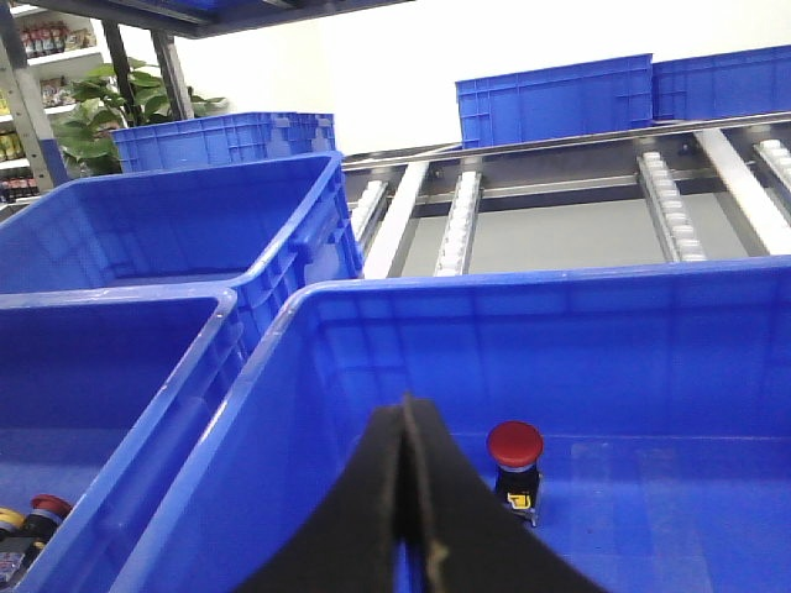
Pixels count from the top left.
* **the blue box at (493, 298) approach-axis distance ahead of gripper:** 32 centimetres
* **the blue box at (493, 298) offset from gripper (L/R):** Right 7 centimetres
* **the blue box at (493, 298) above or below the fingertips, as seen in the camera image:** Above
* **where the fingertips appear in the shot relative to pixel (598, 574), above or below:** Above
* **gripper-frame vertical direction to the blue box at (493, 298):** Down
